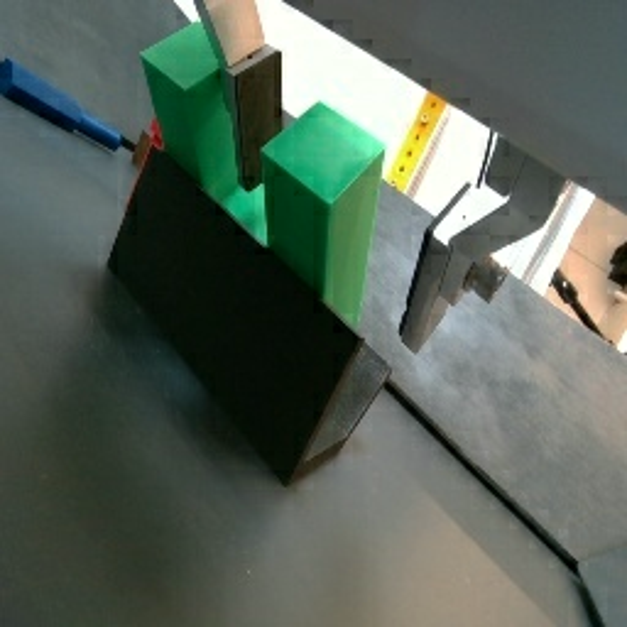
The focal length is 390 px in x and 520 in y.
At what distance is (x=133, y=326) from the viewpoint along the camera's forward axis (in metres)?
0.156

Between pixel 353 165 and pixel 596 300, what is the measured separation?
3862 millimetres

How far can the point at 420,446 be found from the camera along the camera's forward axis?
0.936ft

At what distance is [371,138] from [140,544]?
0.112m

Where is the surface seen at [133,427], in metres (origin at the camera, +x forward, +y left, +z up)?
(0.112, 0.051, -0.025)

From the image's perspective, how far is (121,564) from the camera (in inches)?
3.12

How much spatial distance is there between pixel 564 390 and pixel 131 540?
0.401m

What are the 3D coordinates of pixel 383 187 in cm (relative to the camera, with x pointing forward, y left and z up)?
(49.1, -9.9, 12.4)

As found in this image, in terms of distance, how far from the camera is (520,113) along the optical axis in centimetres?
6.3

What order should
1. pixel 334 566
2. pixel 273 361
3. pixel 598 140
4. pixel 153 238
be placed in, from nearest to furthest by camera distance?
pixel 598 140, pixel 334 566, pixel 273 361, pixel 153 238

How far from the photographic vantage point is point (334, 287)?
0.144 meters

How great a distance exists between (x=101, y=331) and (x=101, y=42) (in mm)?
414

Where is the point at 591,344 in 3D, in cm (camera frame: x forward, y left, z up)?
(39.3, -29.5, -2.2)

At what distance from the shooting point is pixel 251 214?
179 millimetres

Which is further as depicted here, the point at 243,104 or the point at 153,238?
the point at 153,238

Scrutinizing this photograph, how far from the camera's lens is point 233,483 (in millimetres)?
121

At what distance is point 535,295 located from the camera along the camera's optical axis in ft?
1.384

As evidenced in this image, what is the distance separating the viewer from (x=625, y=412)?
35.6 cm

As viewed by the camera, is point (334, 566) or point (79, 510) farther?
point (334, 566)

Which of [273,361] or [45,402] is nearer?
[45,402]

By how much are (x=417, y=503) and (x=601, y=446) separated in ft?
0.808

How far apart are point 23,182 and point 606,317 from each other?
390.0 cm

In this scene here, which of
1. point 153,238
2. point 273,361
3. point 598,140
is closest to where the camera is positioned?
point 598,140
